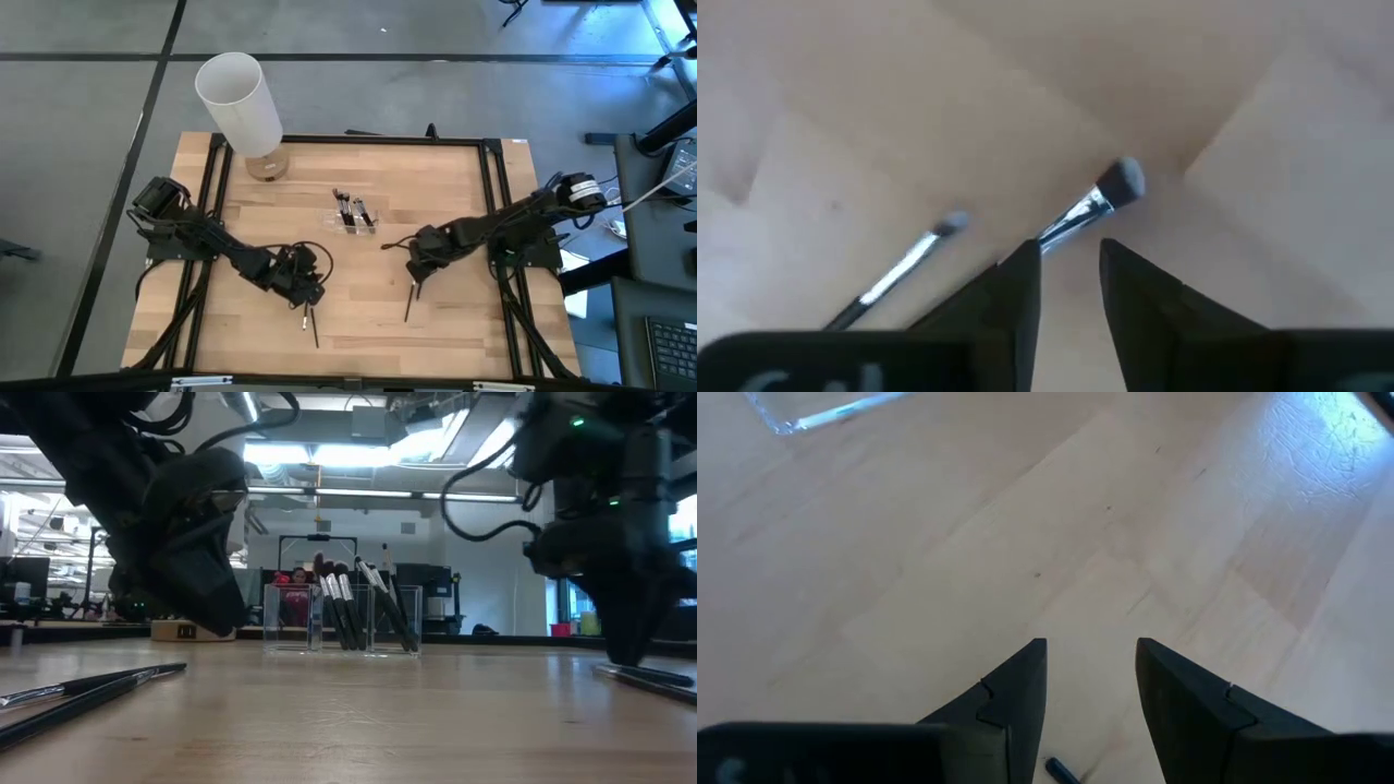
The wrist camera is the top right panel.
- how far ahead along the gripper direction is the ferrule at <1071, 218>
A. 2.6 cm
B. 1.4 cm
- A. 2.6 cm
